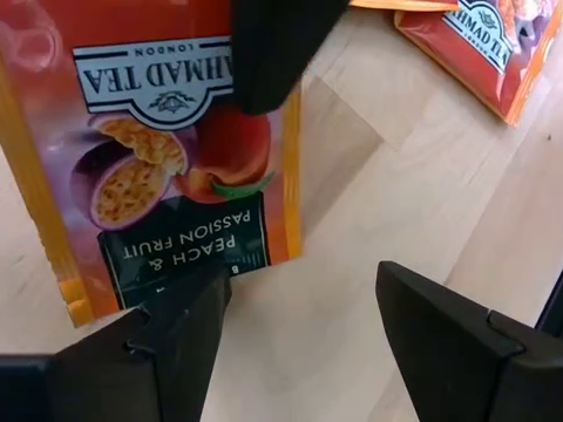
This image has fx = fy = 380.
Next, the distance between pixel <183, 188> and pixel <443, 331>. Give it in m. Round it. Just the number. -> 0.06
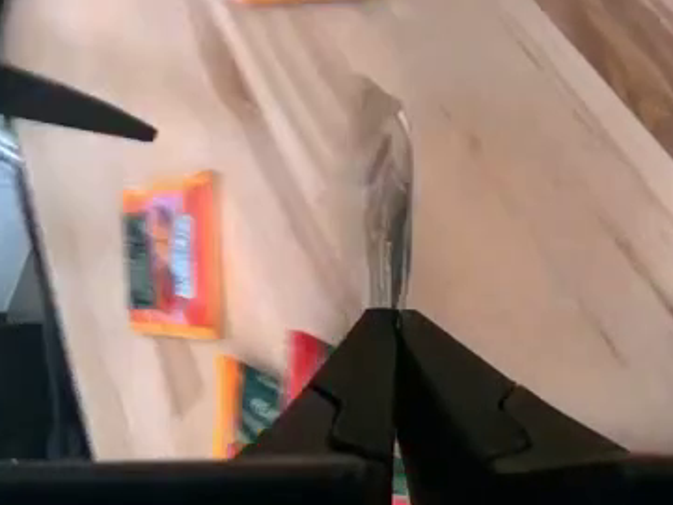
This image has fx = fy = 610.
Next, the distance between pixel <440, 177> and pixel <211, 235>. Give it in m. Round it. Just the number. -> 0.11
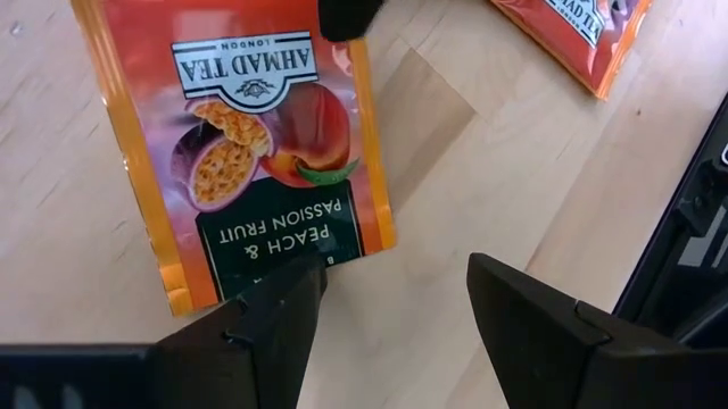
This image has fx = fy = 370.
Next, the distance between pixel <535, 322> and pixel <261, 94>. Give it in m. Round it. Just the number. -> 0.08
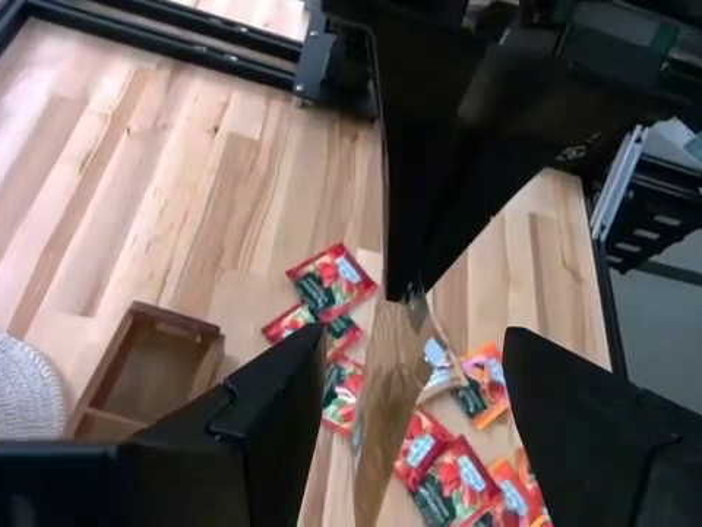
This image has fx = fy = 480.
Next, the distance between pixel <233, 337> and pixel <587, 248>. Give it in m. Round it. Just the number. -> 0.46
